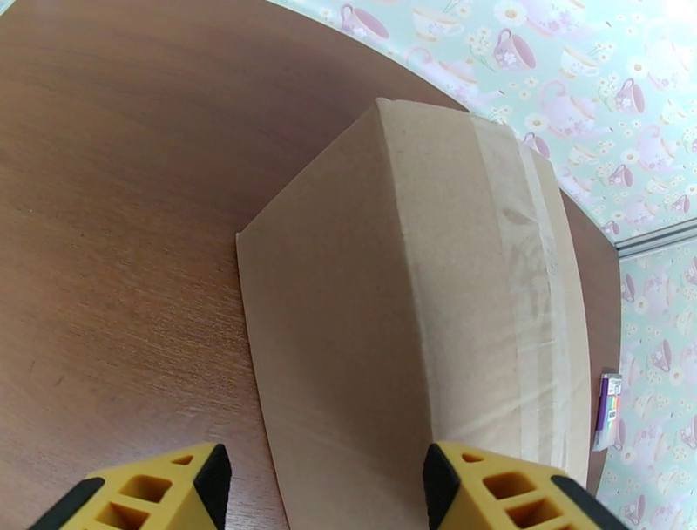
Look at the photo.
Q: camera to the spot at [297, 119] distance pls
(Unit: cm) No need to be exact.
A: 29
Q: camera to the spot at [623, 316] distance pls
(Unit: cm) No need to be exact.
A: 61
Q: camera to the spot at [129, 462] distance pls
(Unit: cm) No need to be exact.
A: 19
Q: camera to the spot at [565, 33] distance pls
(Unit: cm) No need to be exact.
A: 28
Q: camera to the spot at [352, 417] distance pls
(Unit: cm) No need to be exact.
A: 15
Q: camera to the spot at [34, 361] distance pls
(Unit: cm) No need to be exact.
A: 17
